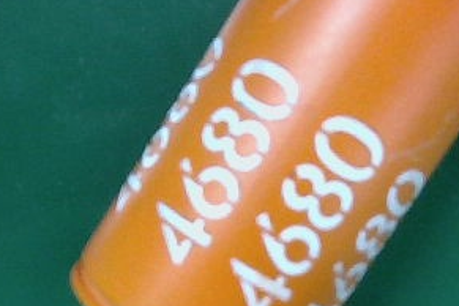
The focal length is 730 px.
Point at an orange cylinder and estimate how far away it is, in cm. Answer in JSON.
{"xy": [366, 40], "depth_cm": 11.2}
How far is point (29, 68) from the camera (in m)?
0.150
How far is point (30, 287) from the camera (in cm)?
15.6
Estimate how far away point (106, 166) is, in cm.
15.2
